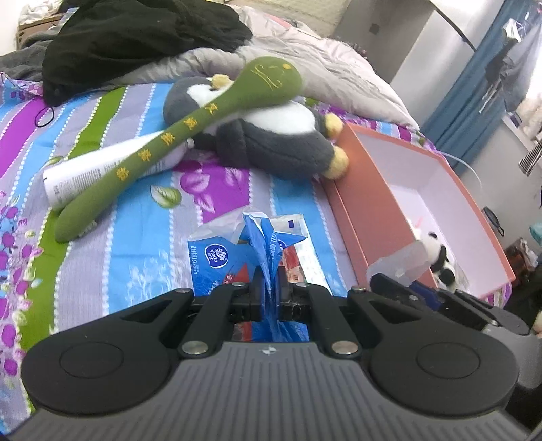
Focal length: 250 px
Which of the blue tissue pack at (219,261) or the white tube at (84,173) is the shorter distance from the camera?
Answer:
blue tissue pack
Are the camera and the long green plush stick at (188,133) more than 0.6 metres apart?
Answer:
No
For this image, determine the depth of the spot at (241,117). [meters] A rough figure will do.
Answer:
0.37
Farther one, the spot at (261,234) or the spot at (417,20)?
Answer:
spot at (417,20)
Looking at this photo, what's the depth of the spot at (180,366)? [meters] A rough figure will do.
Answer:
0.05
Which of these is closer to the viewer: the spot at (423,69) or the spot at (111,68)?
Answer:
spot at (111,68)
Tell me the distance between the camera and the spot at (415,162). [meters] A rough figure will do.
Answer:
0.50
